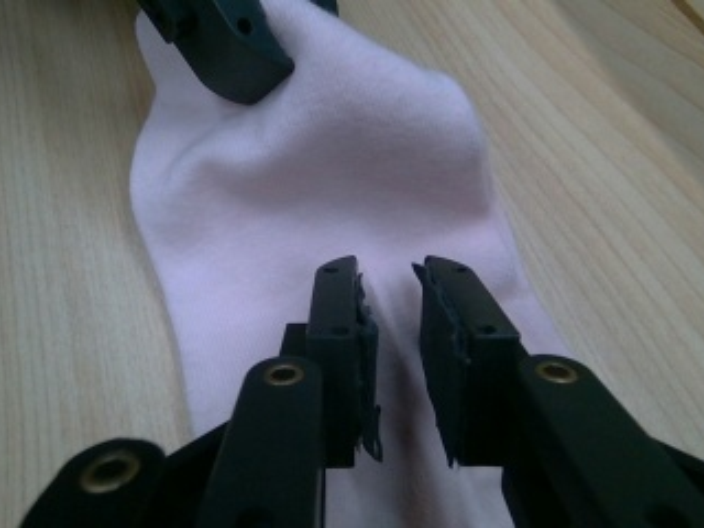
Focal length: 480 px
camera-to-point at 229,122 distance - 0.096m
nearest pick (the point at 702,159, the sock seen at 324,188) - The sock seen at 324,188
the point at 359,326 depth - 0.076m
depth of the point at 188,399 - 0.098m
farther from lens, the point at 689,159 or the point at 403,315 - The point at 689,159
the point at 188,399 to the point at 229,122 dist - 0.057m
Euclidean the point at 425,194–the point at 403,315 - 0.025m
